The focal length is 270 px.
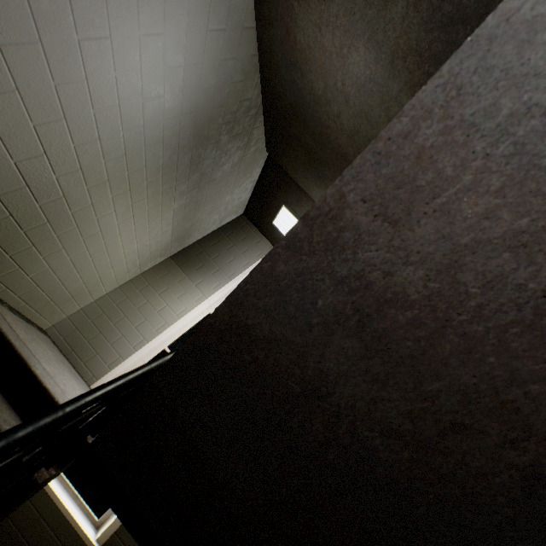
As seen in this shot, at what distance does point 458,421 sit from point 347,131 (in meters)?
2.03

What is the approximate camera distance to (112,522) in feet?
9.11

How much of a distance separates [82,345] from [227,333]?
130 inches

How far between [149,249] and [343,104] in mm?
2834

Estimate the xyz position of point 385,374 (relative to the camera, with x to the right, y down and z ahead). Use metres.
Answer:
(0.32, 0.28, 0.77)

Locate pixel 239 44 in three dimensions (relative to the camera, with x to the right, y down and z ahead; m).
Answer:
(-0.26, -1.74, 2.08)

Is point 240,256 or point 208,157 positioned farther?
point 240,256

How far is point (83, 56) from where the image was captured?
143 cm

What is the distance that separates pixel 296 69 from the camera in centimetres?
205

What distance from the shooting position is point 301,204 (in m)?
4.01

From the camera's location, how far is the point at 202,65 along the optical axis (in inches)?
78.4

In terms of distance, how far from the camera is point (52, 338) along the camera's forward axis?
3.26m

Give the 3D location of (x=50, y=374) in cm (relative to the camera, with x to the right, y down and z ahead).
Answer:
(-160, 73, 197)

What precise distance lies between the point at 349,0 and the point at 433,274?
153 cm

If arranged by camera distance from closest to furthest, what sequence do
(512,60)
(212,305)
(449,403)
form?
1. (512,60)
2. (449,403)
3. (212,305)

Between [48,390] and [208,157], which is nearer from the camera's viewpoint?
[48,390]

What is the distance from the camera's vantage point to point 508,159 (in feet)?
1.81

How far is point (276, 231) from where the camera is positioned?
15.5 feet

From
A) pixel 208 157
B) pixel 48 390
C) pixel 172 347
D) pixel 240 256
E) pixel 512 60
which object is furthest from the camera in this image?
pixel 240 256

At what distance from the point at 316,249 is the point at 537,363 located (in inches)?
22.4

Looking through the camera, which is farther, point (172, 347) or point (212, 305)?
point (212, 305)

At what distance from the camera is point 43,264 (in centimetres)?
241

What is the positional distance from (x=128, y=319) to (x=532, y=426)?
394cm
